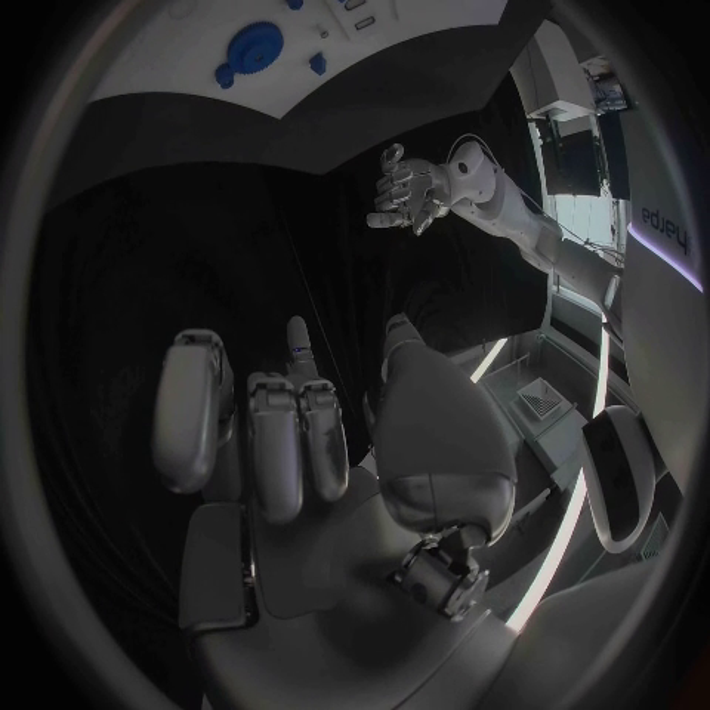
Operator: depth of pixel (502, 363)
Use m. Use a full sentence.
Robot: The camera depth at pixel (502, 363) is 2.70 m.
Operator: As seen in the photo, which lies farther from the camera: pixel (519, 431) or pixel (505, 370)? Use a full sentence.
Robot: When pixel (519, 431) and pixel (505, 370) are compared by camera distance, the farther is pixel (505, 370).
Operator: From where this photo was taken, how far away is pixel (514, 411)? Use m. Use a full sentence.
Robot: The camera sees pixel (514, 411) at a depth of 2.05 m.
Operator: How far back from the lens is pixel (496, 363)? Use m. Use a full sentence.
Robot: Pixel (496, 363) has a depth from the camera of 2.66 m.
Operator: depth from camera for pixel (521, 354)
Use m. Use a full sentence.
Robot: Pixel (521, 354) is at a depth of 2.66 m.
Operator: Compute the depth of pixel (298, 156) in camera coordinates. Use m. Use a full sentence.
Robot: Pixel (298, 156) is at a depth of 0.40 m.
Operator: how far is pixel (519, 431) from pixel (514, 411) in real life
Use m. Use a full sentence.
Robot: In the real scene, pixel (514, 411) and pixel (519, 431) are separated by 0.28 m, point to point.
